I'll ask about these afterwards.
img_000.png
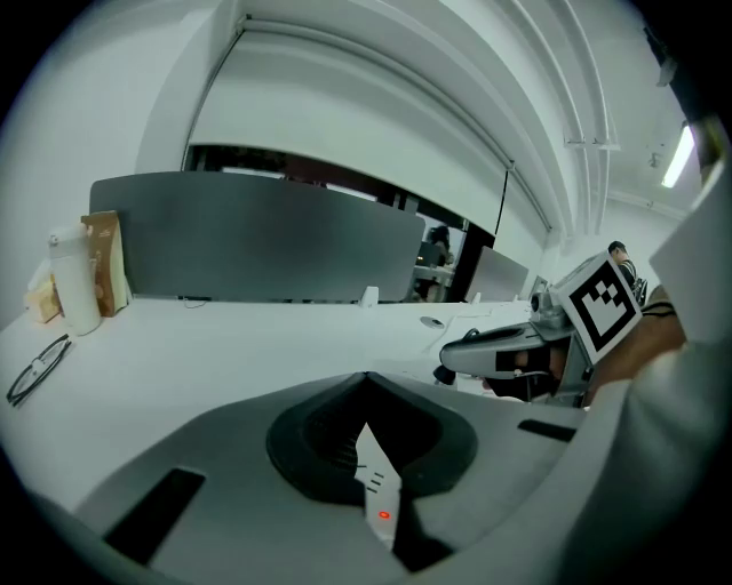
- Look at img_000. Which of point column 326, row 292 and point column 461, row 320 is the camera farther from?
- Point column 461, row 320.
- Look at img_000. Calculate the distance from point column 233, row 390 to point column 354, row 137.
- 77.8 cm.
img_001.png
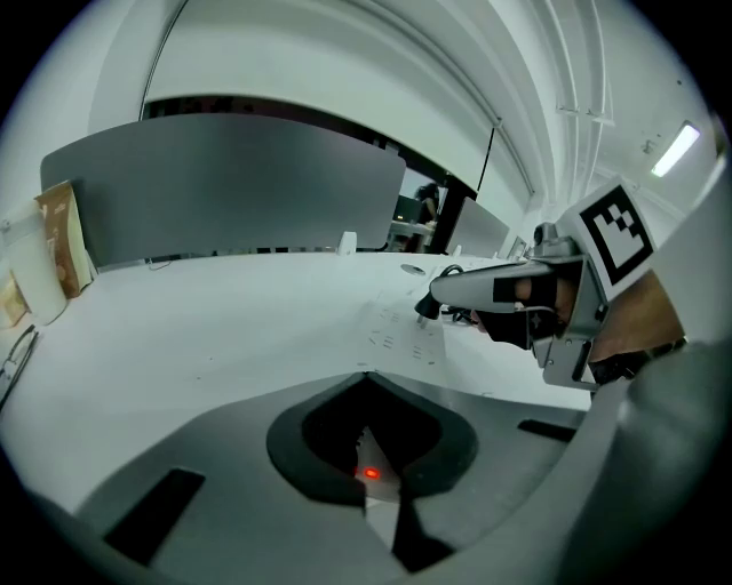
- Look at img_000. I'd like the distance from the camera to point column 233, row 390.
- 15.2 cm.
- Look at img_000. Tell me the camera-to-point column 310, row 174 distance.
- 57.5 cm.
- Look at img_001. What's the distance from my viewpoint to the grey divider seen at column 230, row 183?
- 21.5 cm.
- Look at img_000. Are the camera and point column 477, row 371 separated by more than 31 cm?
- No.
